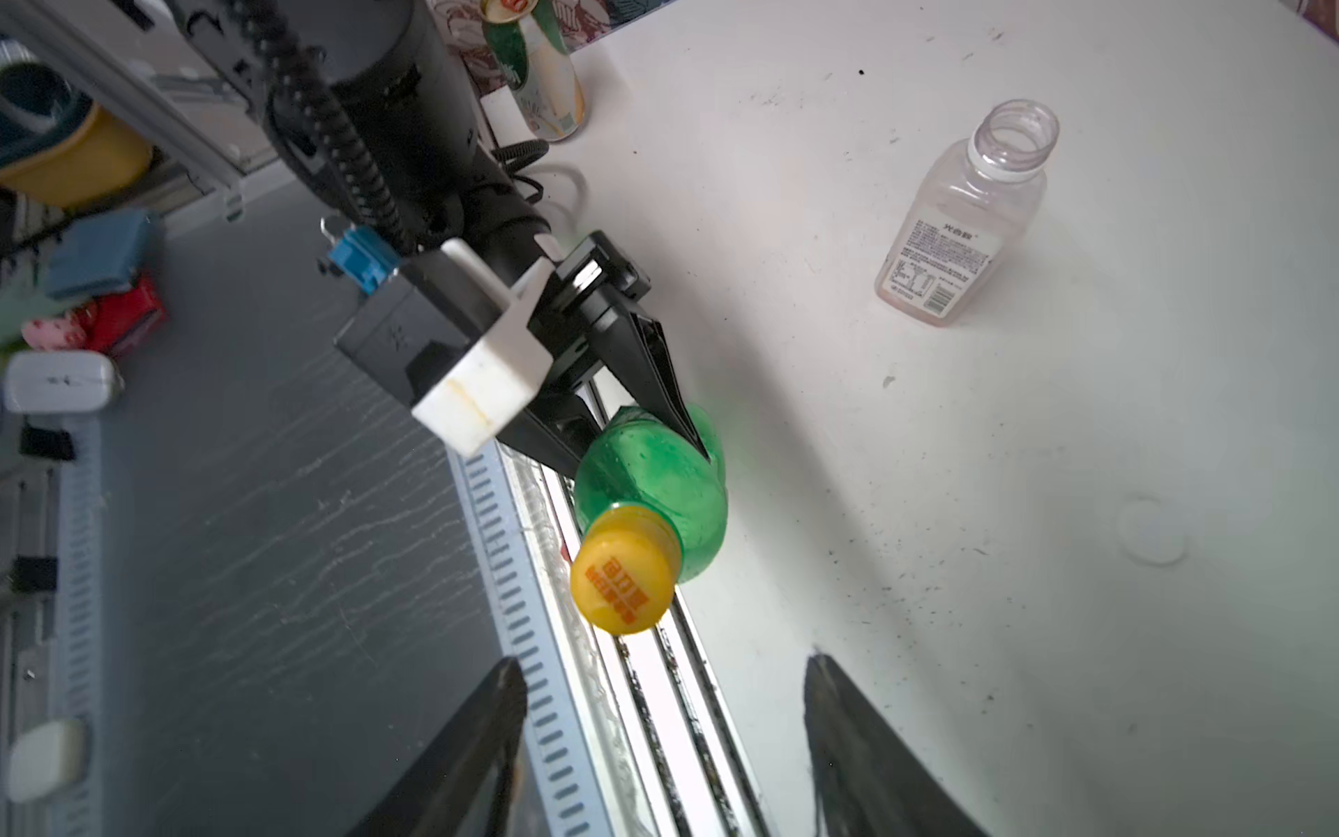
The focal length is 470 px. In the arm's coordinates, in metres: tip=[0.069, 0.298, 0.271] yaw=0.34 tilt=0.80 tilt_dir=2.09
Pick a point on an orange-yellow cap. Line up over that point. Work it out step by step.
Orange-yellow cap: at (623, 579)
Where the gripper would land: (734, 607)
Gap right in the picture ≈ -0.017 m
Gap up in the picture ≈ 0.018 m
Picture right, in the arm's axes = (cos(yaw), sin(yaw)) = (cos(0.34), sin(0.34)) = (0.943, 0.333)
Picture up, in the arm's axes = (-sin(yaw), cos(yaw)) = (-0.333, 0.943)
Move = gap right * picture right + gap up * picture up = -0.017 * (0.943, 0.333) + 0.018 * (-0.333, 0.943) = (-0.022, 0.011) m
Goal = tip + move = (0.069, 0.298) + (-0.022, 0.011) = (0.047, 0.309) m
Length of the move = sqrt((-0.022)^2 + 0.011^2) = 0.025 m
Lined up before the move (within 0.02 m)? 0.025 >= 0.02, so no
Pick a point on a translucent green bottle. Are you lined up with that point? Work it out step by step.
Translucent green bottle: at (651, 487)
Where the gripper would land: (734, 607)
Gap right in the picture ≈ -0.017 m
Gap up in the picture ≈ 0.047 m
Picture right, in the arm's axes = (cos(yaw), sin(yaw)) = (cos(0.34), sin(0.34)) = (0.943, 0.333)
Picture up, in the arm's axes = (-sin(yaw), cos(yaw)) = (-0.333, 0.943)
Move = gap right * picture right + gap up * picture up = -0.017 * (0.943, 0.333) + 0.047 * (-0.333, 0.943) = (-0.032, 0.039) m
Goal = tip + move = (0.069, 0.298) + (-0.032, 0.039) = (0.037, 0.337) m
Length of the move = sqrt((-0.032)^2 + 0.039^2) = 0.050 m
Lined up (within 0.02 m)? 0.050 >= 0.02, so no
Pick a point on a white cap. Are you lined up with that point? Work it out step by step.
White cap: at (1152, 535)
Where the gripper would land: (734, 607)
Gap right in the picture ≈ 0.285 m
Gap up in the picture ≈ 0.047 m
Picture right, in the arm's axes = (cos(yaw), sin(yaw)) = (cos(0.34), sin(0.34)) = (0.943, 0.333)
Picture up, in the arm's axes = (-sin(yaw), cos(yaw)) = (-0.333, 0.943)
Move = gap right * picture right + gap up * picture up = 0.285 * (0.943, 0.333) + 0.047 * (-0.333, 0.943) = (0.253, 0.139) m
Goal = tip + move = (0.069, 0.298) + (0.253, 0.139) = (0.322, 0.437) m
Length of the move = sqrt(0.253^2 + 0.139^2) = 0.289 m
Lined up (within 0.02 m)? 0.289 >= 0.02, so no
